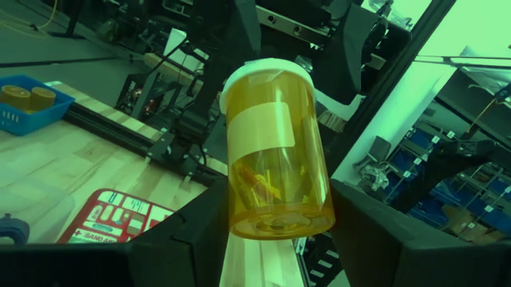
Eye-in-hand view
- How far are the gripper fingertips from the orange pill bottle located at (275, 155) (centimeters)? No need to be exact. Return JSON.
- {"answer_cm": 2}
